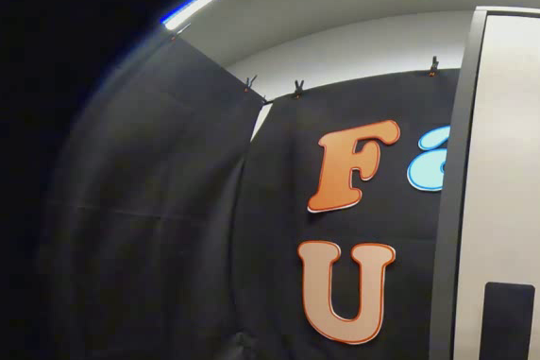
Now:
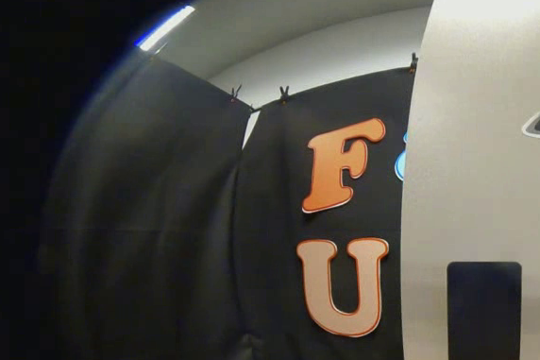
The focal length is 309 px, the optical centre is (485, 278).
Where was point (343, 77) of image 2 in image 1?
[360, 76]
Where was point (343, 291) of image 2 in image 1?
[343, 296]
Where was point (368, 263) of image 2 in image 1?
[373, 269]
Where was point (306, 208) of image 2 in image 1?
[311, 207]
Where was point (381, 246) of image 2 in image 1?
[388, 253]
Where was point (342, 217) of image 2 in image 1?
[348, 220]
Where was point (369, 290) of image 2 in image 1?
[371, 297]
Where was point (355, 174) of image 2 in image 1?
[365, 176]
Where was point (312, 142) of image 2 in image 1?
[323, 139]
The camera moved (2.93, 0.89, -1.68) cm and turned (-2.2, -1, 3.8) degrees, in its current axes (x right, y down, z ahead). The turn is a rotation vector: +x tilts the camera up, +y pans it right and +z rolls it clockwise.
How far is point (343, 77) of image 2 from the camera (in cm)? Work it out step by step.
Same point in image 1: (360, 76)
Lens distortion: too large to triangulate
Depth ~ 82.3 cm
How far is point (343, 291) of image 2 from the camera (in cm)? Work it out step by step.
Same point in image 1: (343, 296)
Lens distortion: too large to triangulate
Depth ~ 78.0 cm
